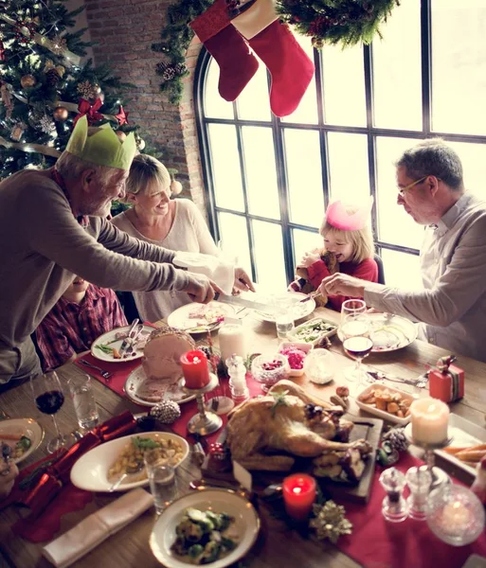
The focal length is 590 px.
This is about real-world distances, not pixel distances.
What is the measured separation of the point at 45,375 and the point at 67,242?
546 millimetres

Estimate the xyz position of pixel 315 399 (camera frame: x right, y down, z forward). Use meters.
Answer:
(0.21, 0.34, 1.73)

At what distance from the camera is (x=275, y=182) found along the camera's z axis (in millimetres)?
4273

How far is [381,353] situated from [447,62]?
1.72 metres

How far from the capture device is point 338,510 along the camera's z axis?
55.5 inches

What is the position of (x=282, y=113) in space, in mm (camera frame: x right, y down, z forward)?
(213, -914, 3133)

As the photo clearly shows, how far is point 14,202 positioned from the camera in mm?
2178

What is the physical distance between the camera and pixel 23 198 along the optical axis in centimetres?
216

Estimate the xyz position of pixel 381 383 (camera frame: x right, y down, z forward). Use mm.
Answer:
(437, 316, 1853)

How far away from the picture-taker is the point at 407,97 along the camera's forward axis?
3.21 meters

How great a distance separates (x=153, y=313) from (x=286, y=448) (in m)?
1.78

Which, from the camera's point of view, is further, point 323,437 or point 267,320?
point 267,320

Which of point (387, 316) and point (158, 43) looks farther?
point (158, 43)

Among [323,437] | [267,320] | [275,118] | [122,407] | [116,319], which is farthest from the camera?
[275,118]

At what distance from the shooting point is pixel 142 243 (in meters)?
2.73

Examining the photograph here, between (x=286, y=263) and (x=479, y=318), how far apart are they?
221cm

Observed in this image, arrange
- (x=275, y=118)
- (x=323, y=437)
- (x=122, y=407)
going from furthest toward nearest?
(x=275, y=118) > (x=122, y=407) > (x=323, y=437)

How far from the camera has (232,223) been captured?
4.76 meters

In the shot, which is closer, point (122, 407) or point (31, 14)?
point (122, 407)

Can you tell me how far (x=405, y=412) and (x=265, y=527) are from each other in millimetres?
563

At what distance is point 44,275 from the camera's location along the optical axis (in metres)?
2.33

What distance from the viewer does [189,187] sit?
4.58 m

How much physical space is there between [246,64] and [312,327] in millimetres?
1638
